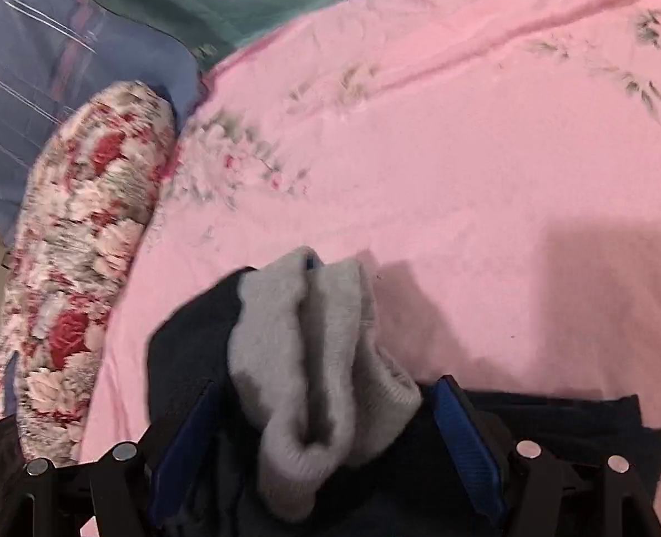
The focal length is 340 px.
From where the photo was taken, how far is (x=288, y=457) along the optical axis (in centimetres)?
9.1

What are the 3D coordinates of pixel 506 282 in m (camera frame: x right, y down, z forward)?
(0.080, 0.005, 0.141)

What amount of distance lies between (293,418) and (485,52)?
0.267m

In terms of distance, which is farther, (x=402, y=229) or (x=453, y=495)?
(x=402, y=229)

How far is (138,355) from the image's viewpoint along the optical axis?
1.054 ft

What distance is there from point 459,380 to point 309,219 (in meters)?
0.150

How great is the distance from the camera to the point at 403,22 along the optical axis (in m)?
0.268

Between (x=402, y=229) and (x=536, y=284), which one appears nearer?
(x=536, y=284)

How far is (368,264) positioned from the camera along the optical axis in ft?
0.634

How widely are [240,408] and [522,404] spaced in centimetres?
10.7

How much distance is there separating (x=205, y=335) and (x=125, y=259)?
0.356 meters

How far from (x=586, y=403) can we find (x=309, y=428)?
0.331 ft

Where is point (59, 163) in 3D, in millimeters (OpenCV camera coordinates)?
(-479, -197, 445)

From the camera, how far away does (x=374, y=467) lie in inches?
4.70

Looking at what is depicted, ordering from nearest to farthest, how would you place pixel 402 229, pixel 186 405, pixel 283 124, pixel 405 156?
pixel 186 405 < pixel 402 229 < pixel 405 156 < pixel 283 124

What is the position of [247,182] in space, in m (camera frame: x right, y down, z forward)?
(-0.078, -0.082, 0.310)

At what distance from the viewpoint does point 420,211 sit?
18.7 cm

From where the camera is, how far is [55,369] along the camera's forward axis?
321 mm

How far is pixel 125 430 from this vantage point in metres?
0.277

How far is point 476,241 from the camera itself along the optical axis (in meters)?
0.159

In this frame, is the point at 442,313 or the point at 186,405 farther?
the point at 442,313

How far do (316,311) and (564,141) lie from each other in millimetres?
162

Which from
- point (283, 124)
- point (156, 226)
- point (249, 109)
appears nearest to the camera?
point (283, 124)
